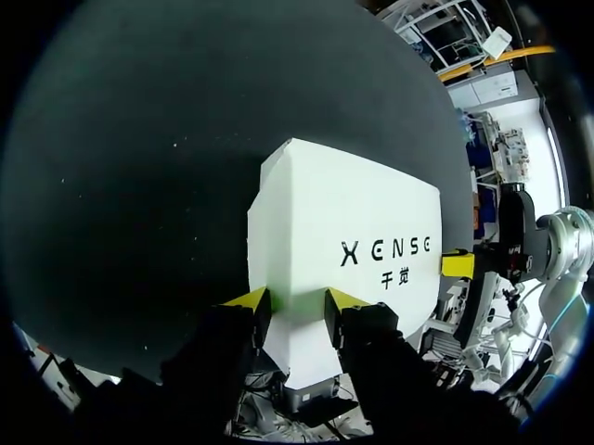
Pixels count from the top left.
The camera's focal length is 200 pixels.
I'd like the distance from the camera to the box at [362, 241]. ~12.8 cm.
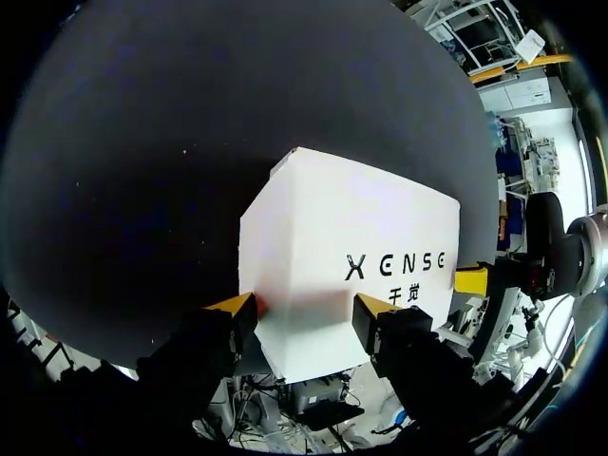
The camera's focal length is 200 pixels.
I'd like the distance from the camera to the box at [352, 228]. ~11.3 cm.
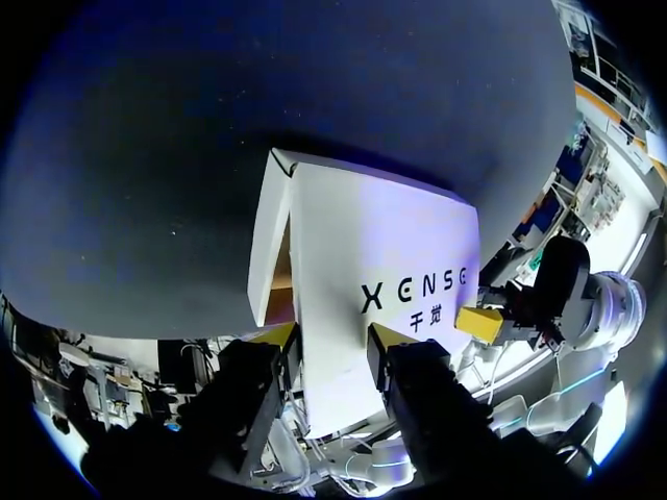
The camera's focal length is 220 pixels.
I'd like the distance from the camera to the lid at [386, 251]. ~11.0 cm.
